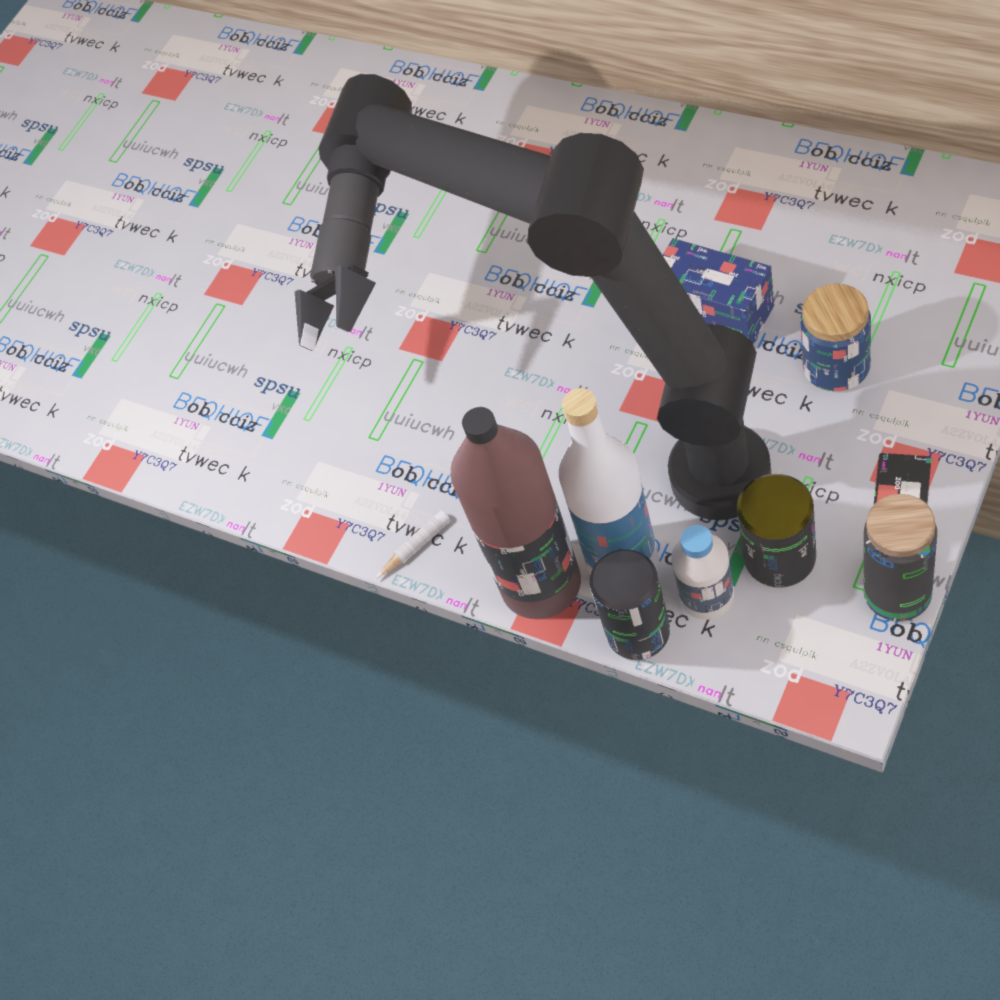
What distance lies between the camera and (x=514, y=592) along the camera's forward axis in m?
1.537

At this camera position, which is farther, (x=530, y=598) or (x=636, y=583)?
(x=530, y=598)

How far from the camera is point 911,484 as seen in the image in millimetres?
1574

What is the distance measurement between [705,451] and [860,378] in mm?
230

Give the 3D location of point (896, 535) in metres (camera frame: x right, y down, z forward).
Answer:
(0.364, 0.033, 1.385)

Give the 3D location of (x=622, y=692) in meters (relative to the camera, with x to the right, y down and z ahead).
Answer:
(0.200, 0.314, 2.463)

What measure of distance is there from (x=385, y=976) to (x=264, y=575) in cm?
76.6

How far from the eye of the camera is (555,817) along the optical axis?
7.798 feet

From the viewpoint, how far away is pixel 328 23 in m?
2.099

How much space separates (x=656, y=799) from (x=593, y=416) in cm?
116.0

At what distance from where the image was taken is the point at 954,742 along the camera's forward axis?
90.92 inches

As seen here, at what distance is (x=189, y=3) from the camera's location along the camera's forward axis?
2203mm

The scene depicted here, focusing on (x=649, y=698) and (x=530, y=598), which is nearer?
(x=530, y=598)

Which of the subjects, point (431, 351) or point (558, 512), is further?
point (431, 351)

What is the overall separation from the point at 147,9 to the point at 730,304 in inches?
43.15

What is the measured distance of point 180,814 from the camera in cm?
251.1

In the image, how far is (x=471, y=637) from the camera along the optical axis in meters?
2.571
